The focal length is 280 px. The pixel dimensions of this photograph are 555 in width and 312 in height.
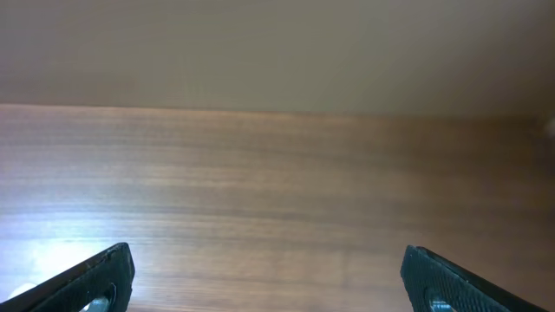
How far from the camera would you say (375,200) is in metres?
0.504

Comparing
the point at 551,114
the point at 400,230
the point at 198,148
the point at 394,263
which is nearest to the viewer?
the point at 394,263

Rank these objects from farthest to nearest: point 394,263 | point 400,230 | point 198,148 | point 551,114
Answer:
1. point 551,114
2. point 198,148
3. point 400,230
4. point 394,263

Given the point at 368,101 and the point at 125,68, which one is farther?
the point at 368,101

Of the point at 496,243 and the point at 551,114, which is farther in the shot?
the point at 551,114

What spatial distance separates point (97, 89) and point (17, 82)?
0.476 feet

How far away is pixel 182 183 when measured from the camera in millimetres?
506

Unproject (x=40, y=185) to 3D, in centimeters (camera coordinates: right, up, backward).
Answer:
(-41.6, -5.3, -49.3)

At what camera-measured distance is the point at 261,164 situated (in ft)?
1.748

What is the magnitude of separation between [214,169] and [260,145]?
0.101 metres

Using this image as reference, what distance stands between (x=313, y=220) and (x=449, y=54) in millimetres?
363

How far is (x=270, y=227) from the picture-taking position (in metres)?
0.470

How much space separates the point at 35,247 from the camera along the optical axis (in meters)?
0.439

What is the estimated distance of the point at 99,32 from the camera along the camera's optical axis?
441 millimetres

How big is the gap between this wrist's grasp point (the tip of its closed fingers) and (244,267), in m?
0.371

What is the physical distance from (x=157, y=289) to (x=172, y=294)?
0.024m

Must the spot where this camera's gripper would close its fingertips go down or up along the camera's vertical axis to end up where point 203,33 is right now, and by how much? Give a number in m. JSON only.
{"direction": "up", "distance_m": 0.226}

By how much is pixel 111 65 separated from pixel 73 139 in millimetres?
173

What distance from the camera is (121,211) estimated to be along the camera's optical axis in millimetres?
474

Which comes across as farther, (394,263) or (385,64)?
(385,64)

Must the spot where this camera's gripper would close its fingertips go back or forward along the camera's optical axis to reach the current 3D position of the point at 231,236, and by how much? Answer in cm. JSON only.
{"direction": "forward", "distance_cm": 36.6}

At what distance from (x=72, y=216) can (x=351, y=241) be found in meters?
0.467

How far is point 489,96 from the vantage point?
55.6 centimetres

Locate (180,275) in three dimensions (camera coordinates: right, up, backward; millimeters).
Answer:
(-143, -183, -426)

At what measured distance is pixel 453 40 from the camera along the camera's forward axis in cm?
44.6

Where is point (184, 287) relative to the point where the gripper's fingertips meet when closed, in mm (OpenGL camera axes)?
(-135, -163, -322)

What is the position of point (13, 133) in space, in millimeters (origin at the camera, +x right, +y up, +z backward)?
(-515, 43, -549)
